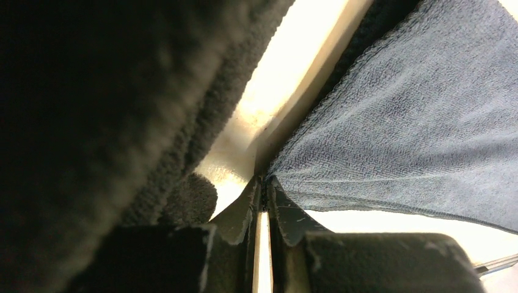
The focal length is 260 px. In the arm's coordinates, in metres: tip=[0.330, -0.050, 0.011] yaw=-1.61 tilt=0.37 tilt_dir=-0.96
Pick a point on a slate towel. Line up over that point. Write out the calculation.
Slate towel: at (402, 146)
Spot straight below the gripper: (261, 177)
Offset right in the image ≈ 0.094 m
Offset up in the image ≈ 0.003 m
Image right, in the arm's axes = (cos(yaw), sin(yaw)) = (cos(-1.61), sin(-1.61)) = (-0.039, -0.999)
Image up, in the arm's axes = (-sin(yaw), cos(yaw)) = (0.999, -0.039)
Move = offset right · image right + offset up · image up = 0.094 · (-0.039, -0.999) + 0.003 · (0.999, -0.039) = (-0.001, -0.094) m
New position = tip + move = (0.330, -0.050) + (-0.001, -0.094) = (0.329, -0.144) m
Distance to move = √((-0.001)² + (-0.094)²) = 0.094 m
Already lined up (within 0.02 m)? 0.094 ≥ 0.02, so no
